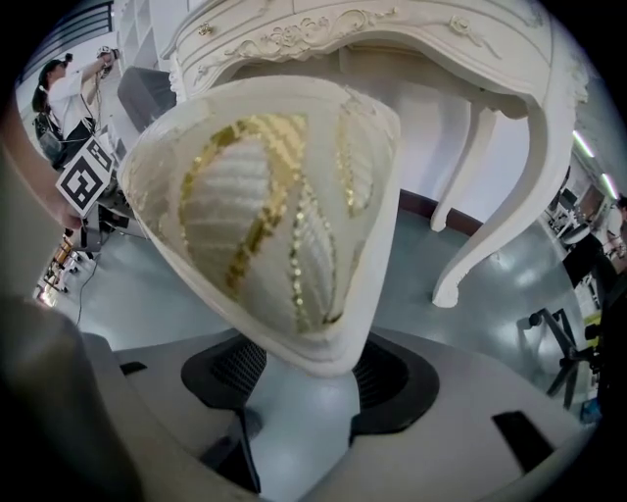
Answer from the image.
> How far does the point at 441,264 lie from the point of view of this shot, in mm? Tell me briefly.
Seen from the camera, the point at 441,264 lies at a depth of 461 mm.
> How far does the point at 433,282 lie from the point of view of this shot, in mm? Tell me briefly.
Seen from the camera, the point at 433,282 lies at a depth of 423 mm.
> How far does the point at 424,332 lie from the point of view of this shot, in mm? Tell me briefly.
Seen from the camera, the point at 424,332 lies at a depth of 336 mm.
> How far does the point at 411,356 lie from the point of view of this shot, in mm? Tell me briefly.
Seen from the camera, the point at 411,356 lies at a depth of 47 mm.
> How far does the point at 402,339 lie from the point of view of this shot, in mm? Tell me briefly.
Seen from the camera, the point at 402,339 lies at a depth of 62 mm.
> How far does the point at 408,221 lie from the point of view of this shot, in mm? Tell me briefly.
Seen from the camera, the point at 408,221 lies at a depth of 605 mm.
